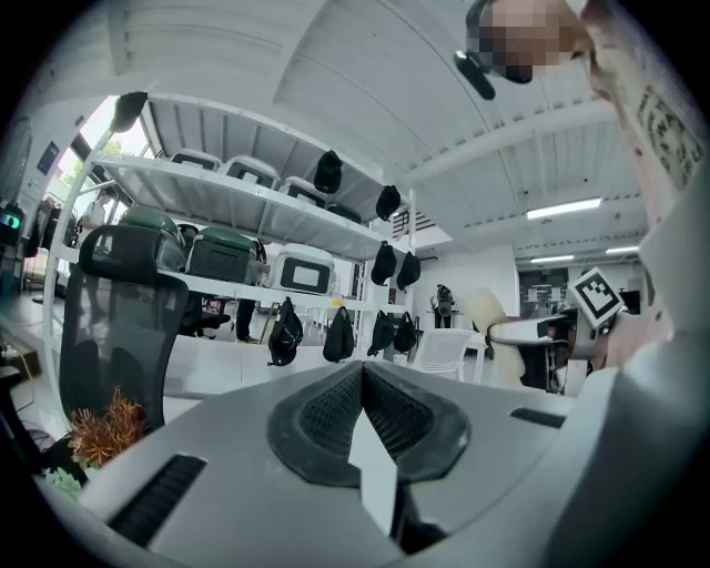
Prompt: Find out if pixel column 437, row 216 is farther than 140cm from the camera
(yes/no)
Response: Yes

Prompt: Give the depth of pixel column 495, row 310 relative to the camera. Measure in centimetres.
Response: 19.6cm

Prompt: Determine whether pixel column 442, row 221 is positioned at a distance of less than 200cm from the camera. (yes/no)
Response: No

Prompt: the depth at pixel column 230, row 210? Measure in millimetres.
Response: 766mm

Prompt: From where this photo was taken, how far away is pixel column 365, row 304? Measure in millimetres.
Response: 896mm

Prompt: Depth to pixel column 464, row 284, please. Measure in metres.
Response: 3.843m

